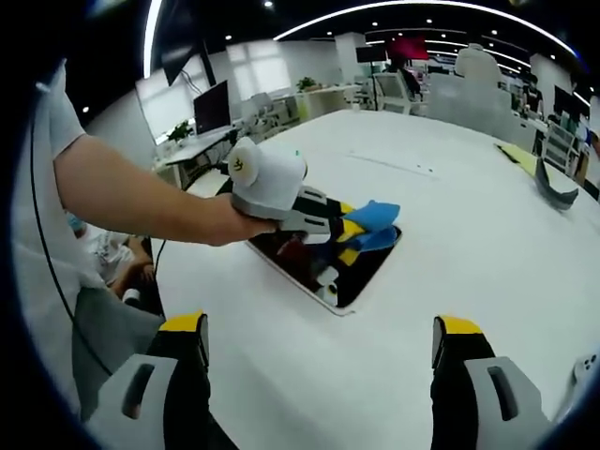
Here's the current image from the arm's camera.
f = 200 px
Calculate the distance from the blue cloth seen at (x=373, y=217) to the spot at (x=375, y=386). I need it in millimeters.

211 millimeters.

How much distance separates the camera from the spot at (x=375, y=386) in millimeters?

142 millimeters.

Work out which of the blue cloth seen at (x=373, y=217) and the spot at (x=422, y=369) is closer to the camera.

The spot at (x=422, y=369).

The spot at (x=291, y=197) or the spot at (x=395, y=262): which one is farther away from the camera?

The spot at (x=395, y=262).

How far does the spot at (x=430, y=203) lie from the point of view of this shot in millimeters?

316 millimeters.

